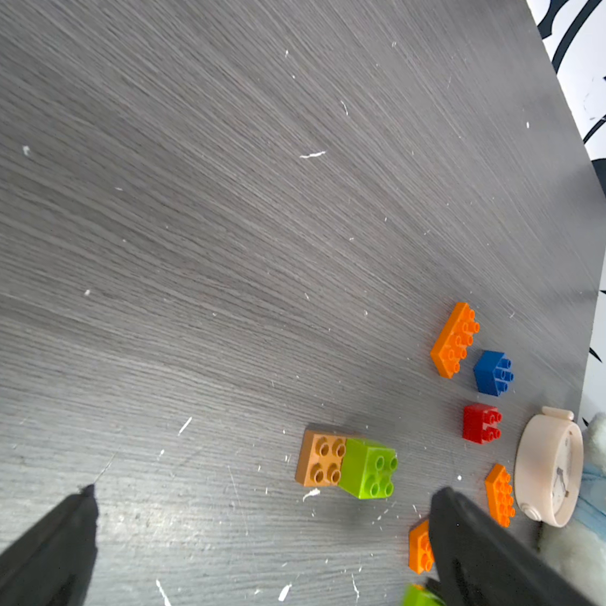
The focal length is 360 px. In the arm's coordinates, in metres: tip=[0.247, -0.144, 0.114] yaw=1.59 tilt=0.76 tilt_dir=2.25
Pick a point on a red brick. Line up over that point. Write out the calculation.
Red brick: at (482, 423)
Going straight down, the gripper lands at: (132, 417)
Offset right in the picture ≈ 0.334 m
Offset up in the picture ≈ -0.063 m
Picture right, in the arm's axes = (cos(yaw), sin(yaw)) = (cos(1.59), sin(1.59)) = (-0.019, 1.000)
Picture up, in the arm's axes = (-sin(yaw), cos(yaw)) = (-1.000, -0.019)
Move = offset right × picture right + offset up × picture up = 0.334 × (-0.019, 1.000) + (-0.063) × (-1.000, -0.019) = (0.057, 0.335) m
New position = tip + move = (0.247, -0.144) + (0.057, 0.335) = (0.304, 0.191) m
Distance to move = √(0.057² + 0.335²) = 0.340 m
Already lined up (within 0.02 m)? 0.340 ≥ 0.02, so no
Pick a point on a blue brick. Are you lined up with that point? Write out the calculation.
Blue brick: at (493, 373)
Going straight down, the gripper lands at: (132, 417)
Offset right in the picture ≈ 0.355 m
Offset up in the picture ≈ -0.019 m (as if seen from straight overhead; perspective puts the point's pixel above the landing spot)
Picture right, in the arm's axes = (cos(yaw), sin(yaw)) = (cos(1.59), sin(1.59)) = (-0.019, 1.000)
Picture up, in the arm's axes = (-sin(yaw), cos(yaw)) = (-1.000, -0.019)
Move = offset right × picture right + offset up × picture up = 0.355 × (-0.019, 1.000) + (-0.019) × (-1.000, -0.019) = (0.012, 0.355) m
New position = tip + move = (0.247, -0.144) + (0.012, 0.355) = (0.259, 0.211) m
Distance to move = √(0.012² + 0.355²) = 0.355 m
Lined up (within 0.02 m)? 0.355 ≥ 0.02, so no
